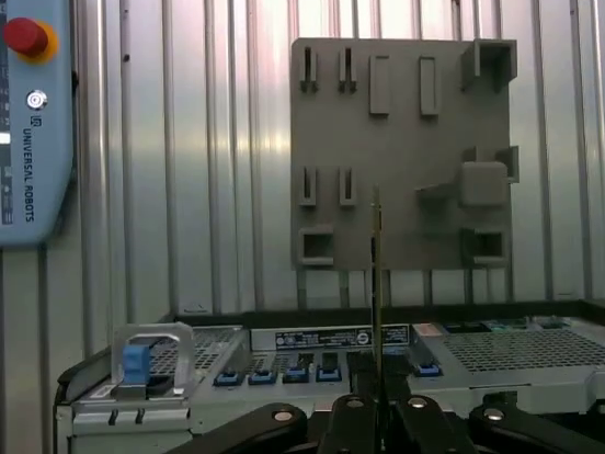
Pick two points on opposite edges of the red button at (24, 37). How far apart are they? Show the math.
True size ≈ 2.9 cm
Edge pixels: (17, 53), (33, 21)
Size in pixels = sqrt((33 - 17)^2 + (53 - 21)^2) = 36 px
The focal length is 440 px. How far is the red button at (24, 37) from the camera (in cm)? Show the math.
Distance = focal length * true size / size in pixels = 440 * 2.9 / 36 = 35.4 cm
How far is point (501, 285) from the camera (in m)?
0.415
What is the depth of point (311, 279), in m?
0.407
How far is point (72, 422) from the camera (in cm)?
23.2
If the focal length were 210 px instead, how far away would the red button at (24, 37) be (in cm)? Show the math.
Distance = focal length * true size / size in pixels = 210 * 2.9 / 36 = 16.9 cm
